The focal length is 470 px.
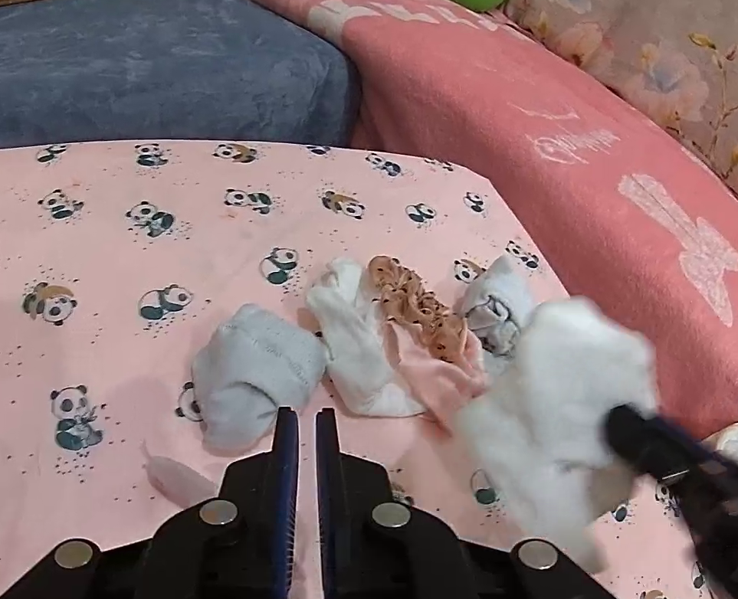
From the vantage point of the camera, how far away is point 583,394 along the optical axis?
16.4 cm

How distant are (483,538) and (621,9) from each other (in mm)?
1115

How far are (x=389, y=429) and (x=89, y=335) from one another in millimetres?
174

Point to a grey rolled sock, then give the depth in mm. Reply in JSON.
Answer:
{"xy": [258, 370], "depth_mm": 204}

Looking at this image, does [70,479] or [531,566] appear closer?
[531,566]

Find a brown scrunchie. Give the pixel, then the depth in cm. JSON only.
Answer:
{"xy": [408, 297], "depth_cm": 28.0}

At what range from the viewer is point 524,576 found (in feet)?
0.21

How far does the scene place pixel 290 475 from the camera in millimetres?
93

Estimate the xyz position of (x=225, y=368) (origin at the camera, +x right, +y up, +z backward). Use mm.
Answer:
(-64, -31, -203)

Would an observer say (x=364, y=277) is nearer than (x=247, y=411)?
No

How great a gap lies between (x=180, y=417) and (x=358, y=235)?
19.0 centimetres

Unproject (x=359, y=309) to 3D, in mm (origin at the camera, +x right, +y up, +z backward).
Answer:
(-5, -5, -264)

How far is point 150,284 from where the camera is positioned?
0.26m

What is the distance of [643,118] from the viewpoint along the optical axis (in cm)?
86.4

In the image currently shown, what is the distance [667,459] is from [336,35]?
2.225 feet

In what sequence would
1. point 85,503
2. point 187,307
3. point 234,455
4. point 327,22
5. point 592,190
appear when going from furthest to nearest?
point 327,22, point 592,190, point 187,307, point 234,455, point 85,503

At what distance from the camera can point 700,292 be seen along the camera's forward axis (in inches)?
16.79

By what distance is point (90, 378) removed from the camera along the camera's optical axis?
0.686 ft

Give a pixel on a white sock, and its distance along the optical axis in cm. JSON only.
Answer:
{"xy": [362, 337], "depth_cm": 25.0}

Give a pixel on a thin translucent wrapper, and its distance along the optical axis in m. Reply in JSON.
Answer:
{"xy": [177, 476], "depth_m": 0.196}

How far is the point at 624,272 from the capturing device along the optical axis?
1.478 ft
